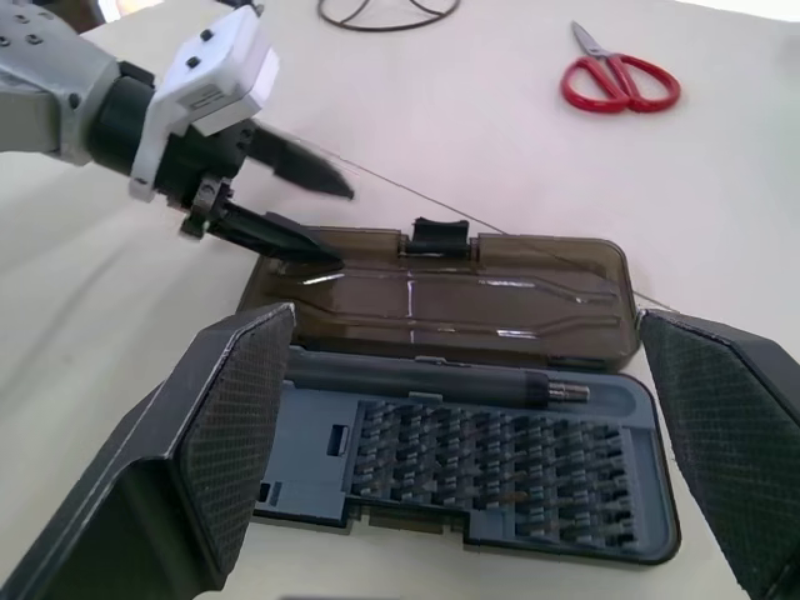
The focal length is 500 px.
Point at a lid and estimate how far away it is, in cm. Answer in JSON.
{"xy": [518, 300], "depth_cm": 27.5}
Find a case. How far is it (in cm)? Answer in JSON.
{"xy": [418, 415], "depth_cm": 22.0}
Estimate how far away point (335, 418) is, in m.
0.222
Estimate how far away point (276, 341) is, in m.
0.092
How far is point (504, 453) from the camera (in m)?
0.205
